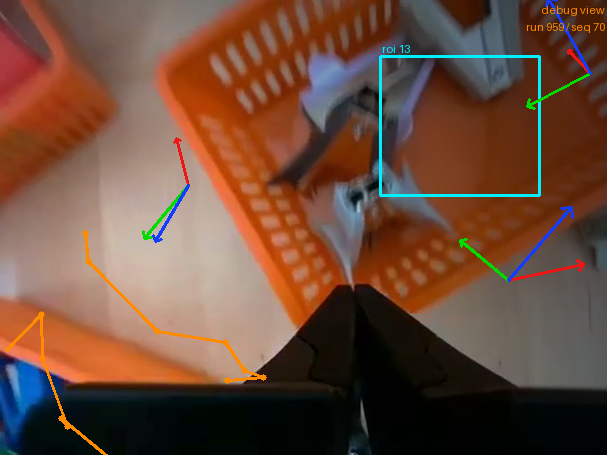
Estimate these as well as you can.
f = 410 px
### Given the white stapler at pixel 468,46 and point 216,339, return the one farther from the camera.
point 216,339

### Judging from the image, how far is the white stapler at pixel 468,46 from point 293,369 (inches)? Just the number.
5.8

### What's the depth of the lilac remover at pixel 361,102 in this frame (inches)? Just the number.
5.9

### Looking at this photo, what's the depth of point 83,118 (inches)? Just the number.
7.2

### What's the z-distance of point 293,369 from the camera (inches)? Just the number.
2.4

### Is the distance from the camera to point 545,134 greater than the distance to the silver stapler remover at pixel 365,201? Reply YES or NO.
YES

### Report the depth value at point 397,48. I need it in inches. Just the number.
6.4

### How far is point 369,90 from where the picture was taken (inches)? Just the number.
6.0

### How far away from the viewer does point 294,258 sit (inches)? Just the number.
5.5

